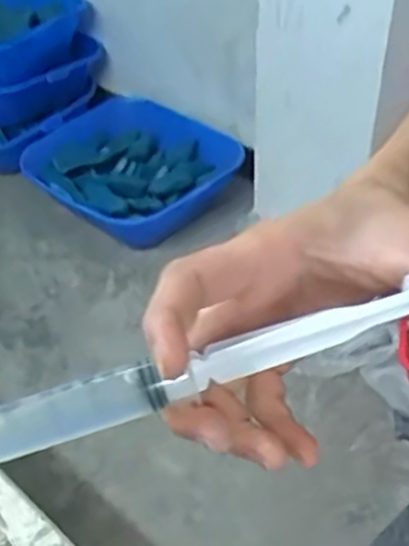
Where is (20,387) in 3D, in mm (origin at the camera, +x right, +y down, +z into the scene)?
(-427, 266, 1545)

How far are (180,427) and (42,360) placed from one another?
140.2 centimetres

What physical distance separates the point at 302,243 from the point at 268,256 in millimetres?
15

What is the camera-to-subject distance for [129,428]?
1494 millimetres

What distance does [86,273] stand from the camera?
6.014ft

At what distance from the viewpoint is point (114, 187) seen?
202.8cm

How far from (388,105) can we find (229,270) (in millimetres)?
1297

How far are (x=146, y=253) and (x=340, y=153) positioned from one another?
58.2cm

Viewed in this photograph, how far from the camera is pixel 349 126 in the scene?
1.484 meters

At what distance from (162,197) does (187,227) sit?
0.336ft

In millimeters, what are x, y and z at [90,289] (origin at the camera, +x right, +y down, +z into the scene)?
(-288, 44, 1729)

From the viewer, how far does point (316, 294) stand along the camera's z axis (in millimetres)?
307

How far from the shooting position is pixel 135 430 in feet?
4.887

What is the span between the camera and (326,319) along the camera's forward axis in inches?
10.50

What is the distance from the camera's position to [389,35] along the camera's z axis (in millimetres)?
1366

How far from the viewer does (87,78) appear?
2.162 meters

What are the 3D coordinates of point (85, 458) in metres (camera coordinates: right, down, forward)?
(-0.260, 0.405, 1.439)
